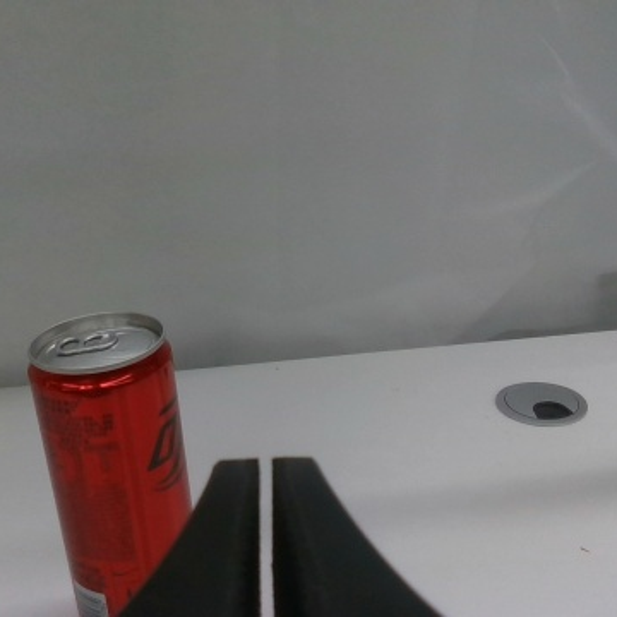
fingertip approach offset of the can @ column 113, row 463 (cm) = 15.4
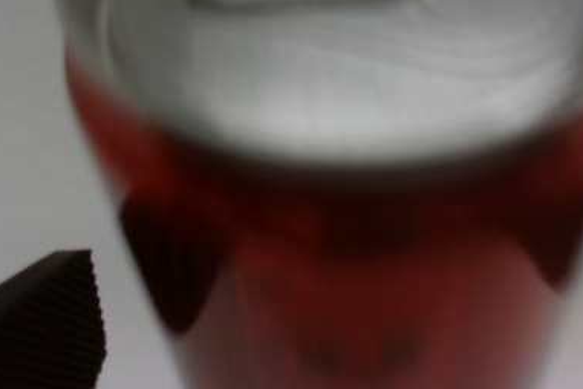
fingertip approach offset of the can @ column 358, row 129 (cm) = 14.0
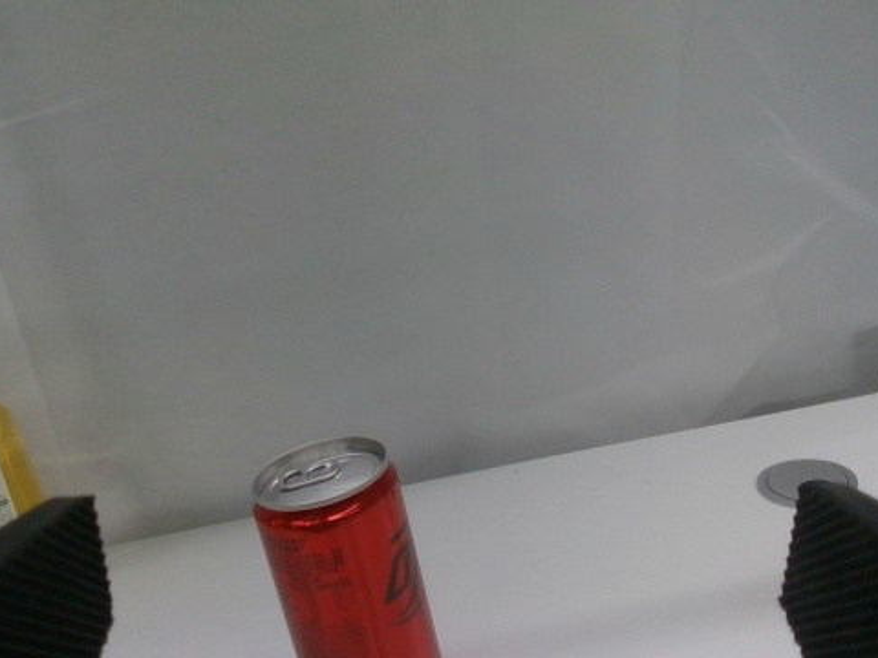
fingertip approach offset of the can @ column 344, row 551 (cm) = 14.9
